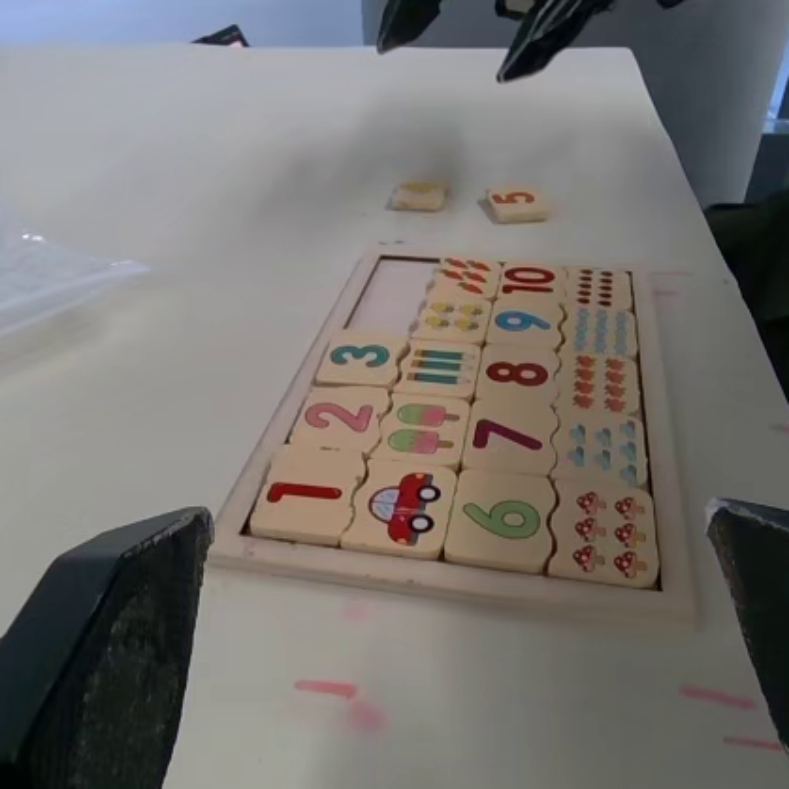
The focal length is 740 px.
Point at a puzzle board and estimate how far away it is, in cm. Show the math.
Position in the image: (464, 447)
Edge pixels: (275, 412), (672, 447)
Size in pixels = sqrt((672 - 275)^2 + (447 - 412)^2) = 399 px
Physical size ≈ 12.8 cm
Distance = focal length * physical size / size in pixels = 740 * 12.8 / 399 = 23.7 cm
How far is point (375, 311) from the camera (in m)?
0.303
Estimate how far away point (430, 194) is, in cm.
39.8
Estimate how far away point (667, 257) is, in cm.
34.3
